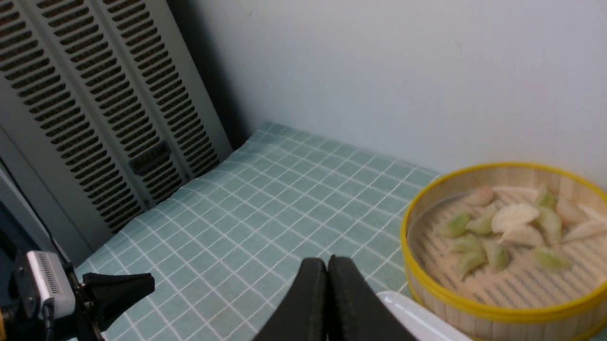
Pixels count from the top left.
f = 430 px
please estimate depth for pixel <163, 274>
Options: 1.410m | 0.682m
0.682m
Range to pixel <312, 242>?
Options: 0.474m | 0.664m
0.664m
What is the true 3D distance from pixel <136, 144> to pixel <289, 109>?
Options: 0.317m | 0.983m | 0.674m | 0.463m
0.317m
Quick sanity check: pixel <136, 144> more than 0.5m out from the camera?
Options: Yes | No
Yes
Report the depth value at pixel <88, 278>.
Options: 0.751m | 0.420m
0.420m
